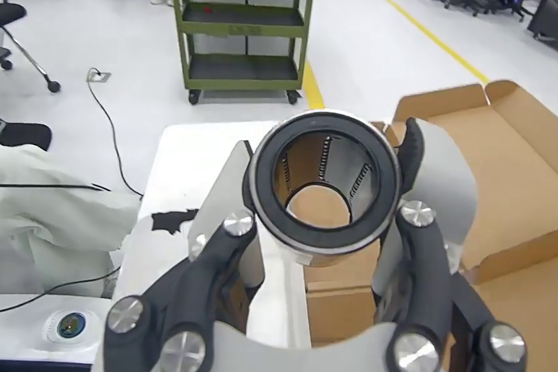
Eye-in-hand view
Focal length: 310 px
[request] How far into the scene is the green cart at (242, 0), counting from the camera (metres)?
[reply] Roughly 1.747 metres from the viewpoint.
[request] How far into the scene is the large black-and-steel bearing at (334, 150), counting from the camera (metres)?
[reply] Roughly 0.116 metres from the viewpoint.
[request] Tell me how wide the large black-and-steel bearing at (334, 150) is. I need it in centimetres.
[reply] 4.8 centimetres, roughly.
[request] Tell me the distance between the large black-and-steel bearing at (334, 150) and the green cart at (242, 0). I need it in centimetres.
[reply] Approximately 186.8 centimetres.
